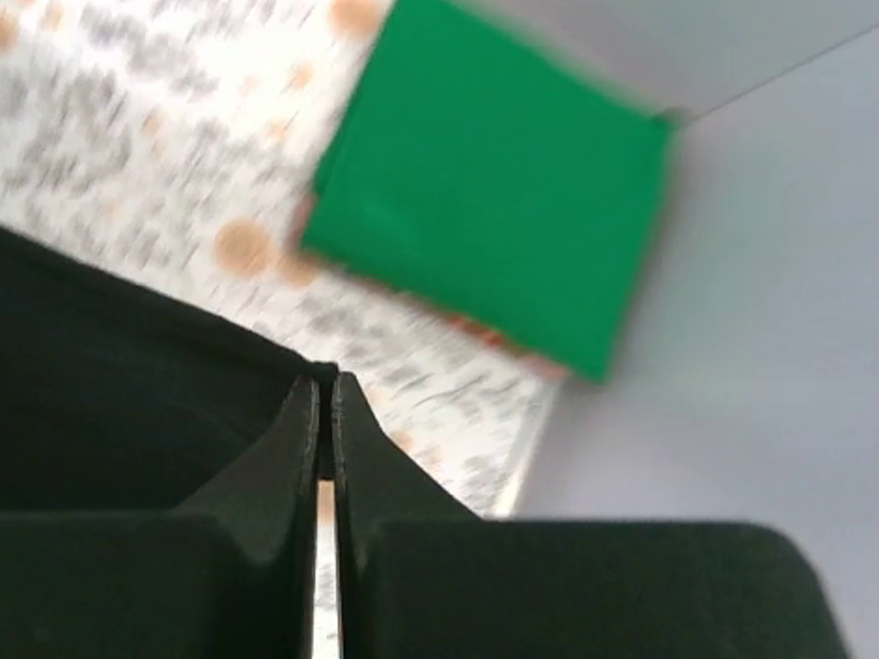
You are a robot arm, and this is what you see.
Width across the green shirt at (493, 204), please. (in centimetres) ~25.0 centimeters
